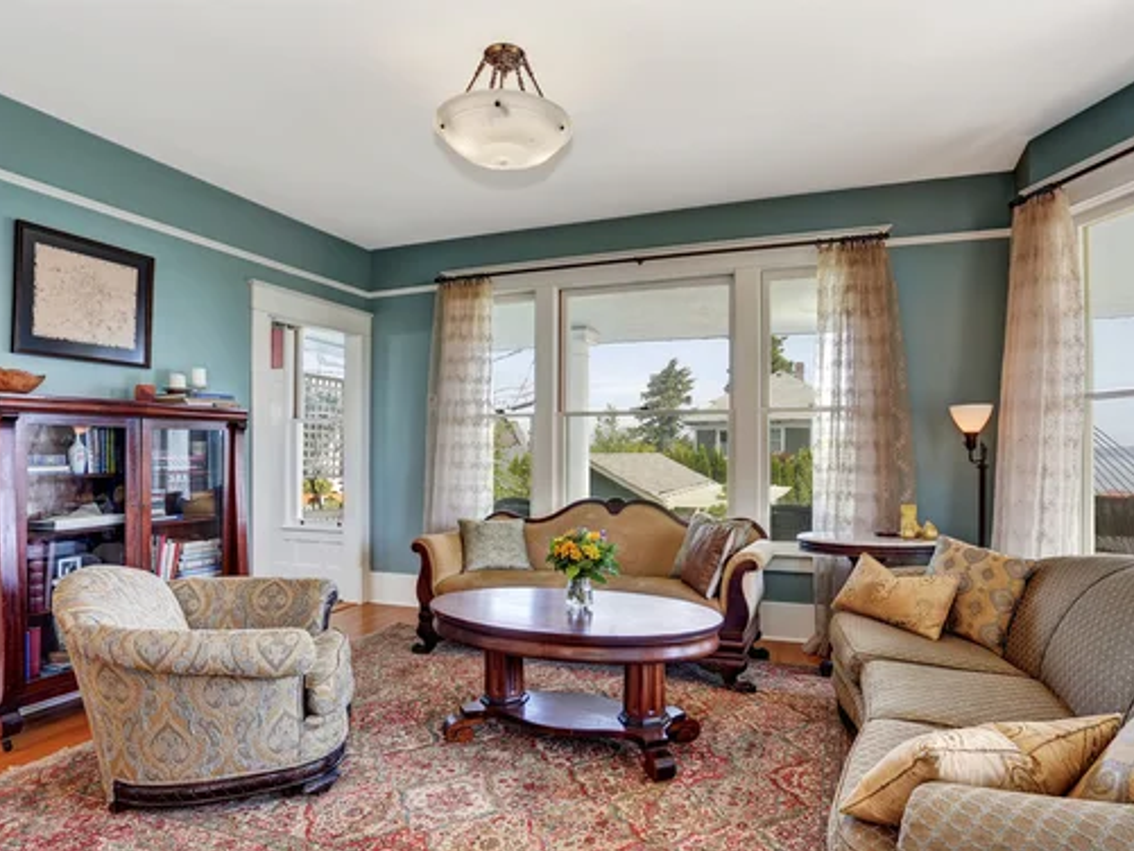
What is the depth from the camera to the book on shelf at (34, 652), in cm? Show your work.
Edges: (33, 626), (33, 678)
Physical size parallel to the image plane ≈ 22.2 cm
Apparent size = 678 − 626 = 52 px
Focal length ≈ 680 px
Distance from the camera = focal length × physical size / apparent size = 680 × 22.2 / 52 = 290.3 cm
